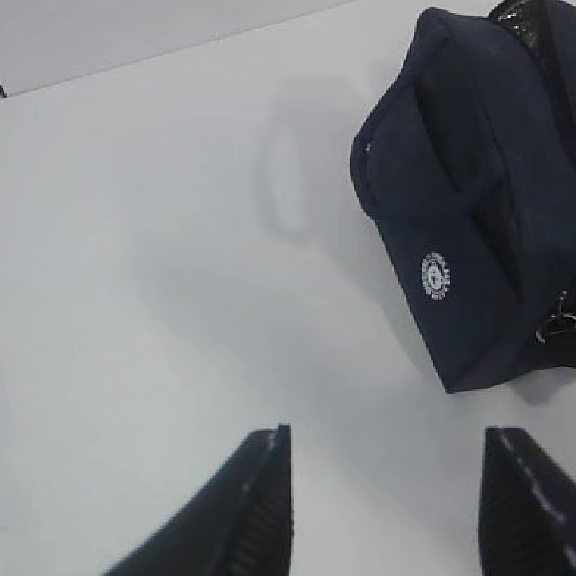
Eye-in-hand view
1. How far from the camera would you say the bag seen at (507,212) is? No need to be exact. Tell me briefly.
That's 17 inches.
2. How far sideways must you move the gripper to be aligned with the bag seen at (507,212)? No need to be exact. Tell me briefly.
Maybe 3 inches to the right.
